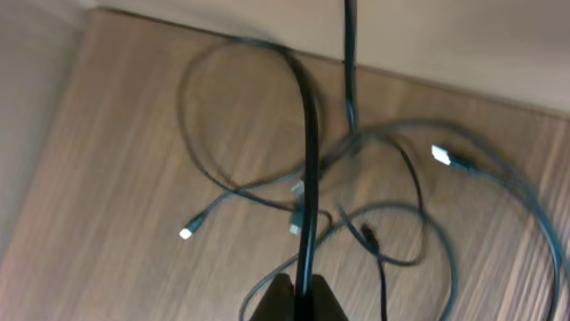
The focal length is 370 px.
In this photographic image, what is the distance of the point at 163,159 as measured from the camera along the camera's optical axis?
0.39m

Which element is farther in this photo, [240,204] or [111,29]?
[111,29]

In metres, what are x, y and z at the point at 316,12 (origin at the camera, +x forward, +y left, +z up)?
(0.253, -0.022, 0.102)

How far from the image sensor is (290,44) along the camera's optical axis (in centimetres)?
33.7

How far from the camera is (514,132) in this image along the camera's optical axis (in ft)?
0.92

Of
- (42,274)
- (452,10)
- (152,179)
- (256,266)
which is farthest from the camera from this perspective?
(42,274)

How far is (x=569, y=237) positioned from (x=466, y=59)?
15.2 cm

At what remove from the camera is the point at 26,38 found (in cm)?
41.6

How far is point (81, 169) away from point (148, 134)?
9.6cm

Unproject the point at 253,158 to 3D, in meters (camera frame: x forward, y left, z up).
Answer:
(0.356, 0.029, 0.002)

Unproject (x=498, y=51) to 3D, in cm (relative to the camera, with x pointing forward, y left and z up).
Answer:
(21.1, -12.6, 6.4)

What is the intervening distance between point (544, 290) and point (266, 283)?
0.718 feet

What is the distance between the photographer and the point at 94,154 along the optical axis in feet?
1.40

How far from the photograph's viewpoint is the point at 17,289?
1.457 ft

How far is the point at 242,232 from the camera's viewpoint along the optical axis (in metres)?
0.35

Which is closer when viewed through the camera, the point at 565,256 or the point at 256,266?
the point at 565,256

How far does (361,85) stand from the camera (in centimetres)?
32.7

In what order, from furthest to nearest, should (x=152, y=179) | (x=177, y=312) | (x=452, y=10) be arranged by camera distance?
(x=152, y=179) > (x=177, y=312) > (x=452, y=10)

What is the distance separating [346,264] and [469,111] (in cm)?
16.1

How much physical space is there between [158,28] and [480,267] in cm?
39.5

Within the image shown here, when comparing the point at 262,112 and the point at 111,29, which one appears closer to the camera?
the point at 262,112

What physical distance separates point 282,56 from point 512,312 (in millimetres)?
286

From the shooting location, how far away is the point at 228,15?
0.32m
